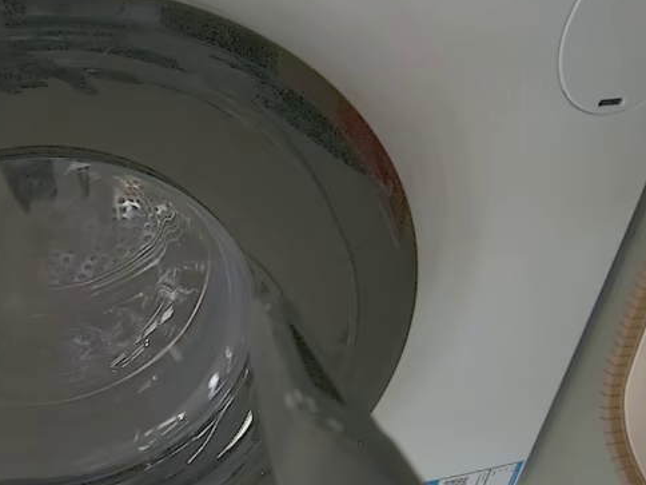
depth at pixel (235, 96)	12.2 inches.
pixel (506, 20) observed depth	14.9 inches.
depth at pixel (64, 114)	11.2 inches.
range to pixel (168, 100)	11.8 inches.
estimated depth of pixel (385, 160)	14.1 inches.
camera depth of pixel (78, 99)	11.1 inches.
